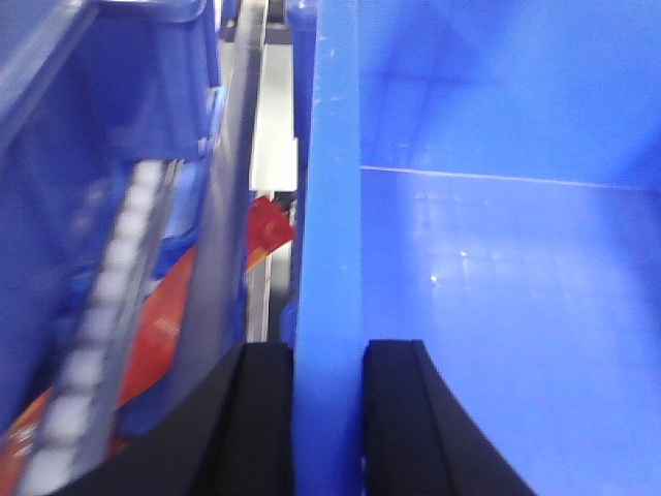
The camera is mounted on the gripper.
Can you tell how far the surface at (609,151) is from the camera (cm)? 33.3 cm
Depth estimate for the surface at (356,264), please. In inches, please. 4.8 in
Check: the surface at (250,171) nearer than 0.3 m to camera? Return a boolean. False
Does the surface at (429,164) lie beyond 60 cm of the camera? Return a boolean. False
